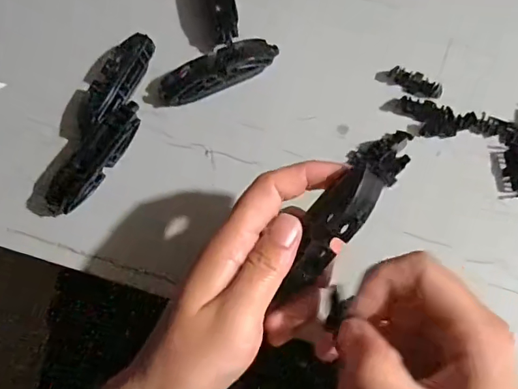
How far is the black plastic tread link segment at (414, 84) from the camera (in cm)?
29.4
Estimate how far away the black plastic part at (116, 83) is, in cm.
28.9
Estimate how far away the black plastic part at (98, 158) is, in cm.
28.1
